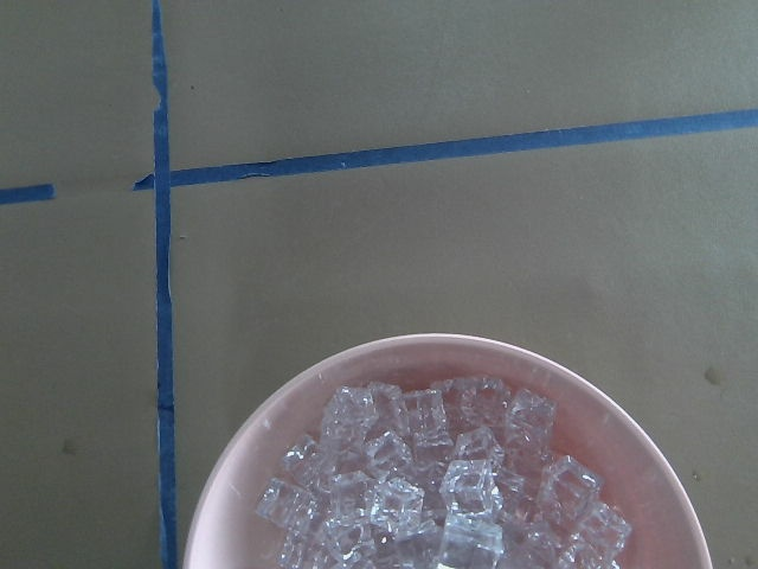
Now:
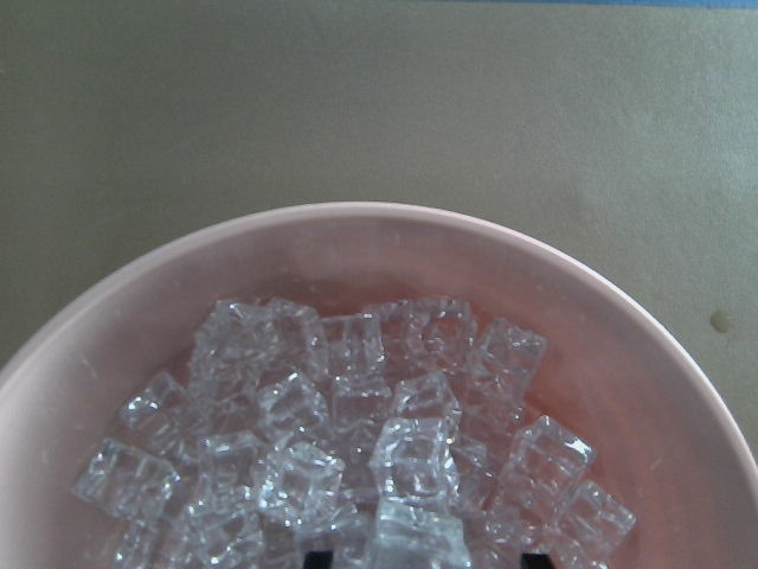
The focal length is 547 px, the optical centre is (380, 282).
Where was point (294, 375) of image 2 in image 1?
[387, 432]
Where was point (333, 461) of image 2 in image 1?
[416, 490]
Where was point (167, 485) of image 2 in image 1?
[311, 508]
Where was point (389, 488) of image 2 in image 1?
[455, 508]
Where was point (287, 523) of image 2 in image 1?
[389, 530]
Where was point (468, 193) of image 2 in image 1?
[504, 291]
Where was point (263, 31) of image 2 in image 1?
[351, 191]
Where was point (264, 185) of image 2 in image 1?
[358, 297]
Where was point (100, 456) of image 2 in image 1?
[270, 490]
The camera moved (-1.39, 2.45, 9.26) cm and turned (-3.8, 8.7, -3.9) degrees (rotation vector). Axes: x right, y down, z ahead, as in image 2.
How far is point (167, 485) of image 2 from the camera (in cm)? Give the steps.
Match in image 1: (311, 508)
Lens distortion: small
Without the rotation = (311, 508) rotated by (3.8, -8.7, 3.9) degrees = (213, 465)
Disparity in x = 213 − 167 = 46 px
Pixels from centre = 213 − 380 = -167 px
Depth = (focal length × move right − pixels from centre × move ahead) / disparity = (547 × (-1.39) − (-167) × 9.26) / 46 = (-760.33 − (-1546.42)) / 46 = 786.09 / 46 = 17.1 cm
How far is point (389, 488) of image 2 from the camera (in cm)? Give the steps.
Match in image 1: (455, 508)
Lens distortion: small
Without the rotation = (455, 508) rotated by (3.8, -8.7, 3.9) degrees = (357, 467)
Disparity in x = 357 − 389 = -32 px
Pixels from centre = 357 − 380 = -23 px
Depth = (focal length × move right − pixels from centre × move ahead) / disparity = (547 × (-1.39) − (-23) × 9.26) / (-32) = (-760.33 − (-212.98)) / (-32) = -547.35 / (-32) = 17.1 cm
